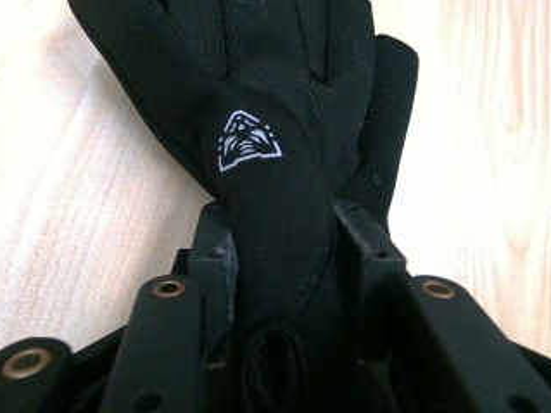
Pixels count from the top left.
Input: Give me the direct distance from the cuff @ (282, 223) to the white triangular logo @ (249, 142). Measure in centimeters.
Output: 2.1cm
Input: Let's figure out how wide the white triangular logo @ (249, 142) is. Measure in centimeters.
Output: 1.3cm
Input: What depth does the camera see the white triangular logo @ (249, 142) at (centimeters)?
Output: 9.0cm
